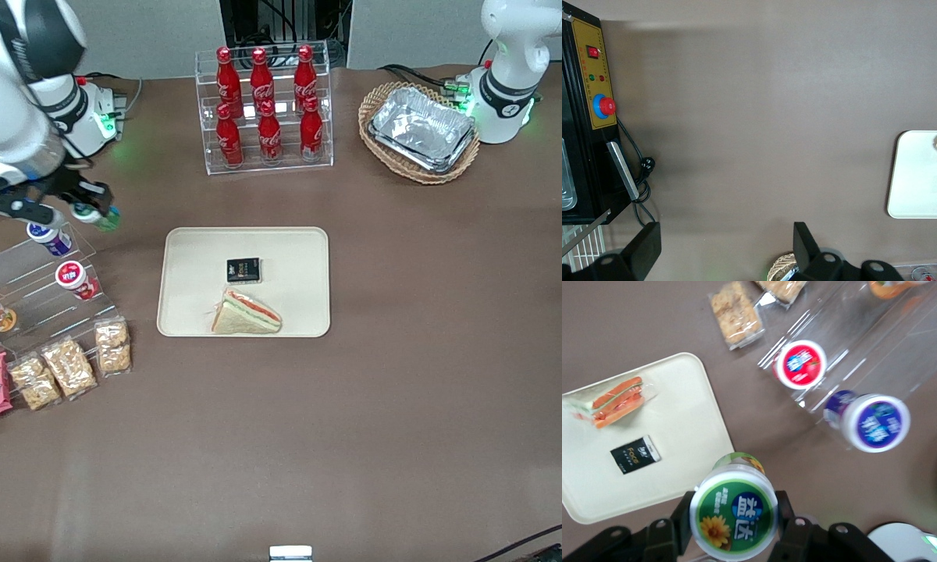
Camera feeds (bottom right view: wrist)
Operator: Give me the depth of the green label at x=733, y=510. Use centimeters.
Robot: around 13.3 centimeters
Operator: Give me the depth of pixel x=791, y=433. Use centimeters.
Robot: around 45.0 centimeters
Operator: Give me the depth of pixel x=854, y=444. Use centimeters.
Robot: around 21.3 centimeters
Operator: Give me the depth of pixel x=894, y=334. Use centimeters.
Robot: around 40.9 centimeters
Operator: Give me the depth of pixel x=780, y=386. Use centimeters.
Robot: around 42.9 centimeters
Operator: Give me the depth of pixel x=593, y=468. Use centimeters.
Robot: around 46.2 centimeters
